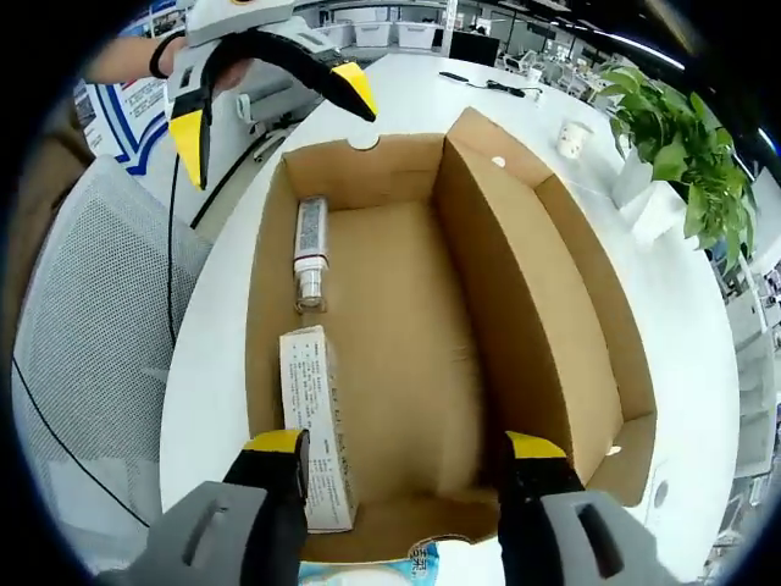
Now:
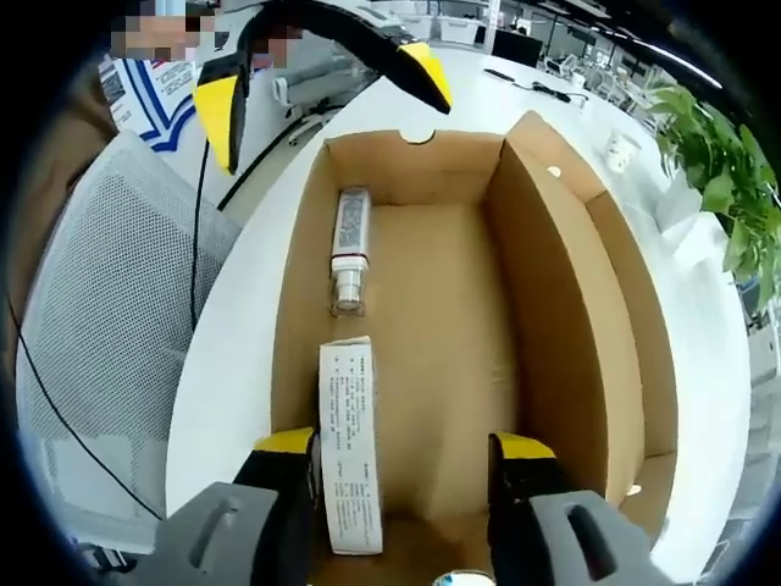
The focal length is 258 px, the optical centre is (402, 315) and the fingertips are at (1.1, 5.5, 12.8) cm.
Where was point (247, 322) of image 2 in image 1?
[221, 331]
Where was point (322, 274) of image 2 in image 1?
[286, 276]
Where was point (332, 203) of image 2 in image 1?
[292, 211]
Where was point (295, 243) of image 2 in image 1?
[260, 251]
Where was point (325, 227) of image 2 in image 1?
[286, 234]
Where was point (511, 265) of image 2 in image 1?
[460, 252]
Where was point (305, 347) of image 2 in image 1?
[273, 344]
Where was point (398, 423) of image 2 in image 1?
[364, 406]
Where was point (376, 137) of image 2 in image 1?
[327, 147]
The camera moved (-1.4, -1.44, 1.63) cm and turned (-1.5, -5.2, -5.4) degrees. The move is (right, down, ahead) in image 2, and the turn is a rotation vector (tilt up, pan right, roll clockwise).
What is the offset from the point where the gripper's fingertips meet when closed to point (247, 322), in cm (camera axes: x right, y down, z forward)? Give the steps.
Match in image 1: (221, 331)
Lens distortion: too large to triangulate
Estimated depth ~ 20.0 cm
Right of the camera ~ -13.9 cm
Down from the camera ~ 0.7 cm
Offset = (right, down, depth) - fingertips = (-13.9, 0.7, 20.0) - (1.1, 5.5, 12.8) = (-15.0, -4.8, 7.2) cm
Would closing now pinch that exact spot? no
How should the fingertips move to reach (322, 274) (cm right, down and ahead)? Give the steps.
Match in image 1: (286, 276)
Lens distortion: too large to triangulate
Estimated depth ~ 17.7 cm
Right of the camera ~ -5.7 cm
Down from the camera ~ -3.0 cm
Offset = (right, down, depth) - fingertips = (-5.7, -3.0, 17.7) - (1.1, 5.5, 12.8) = (-6.8, -8.5, 4.9) cm
Would closing now pinch that exact spot? no
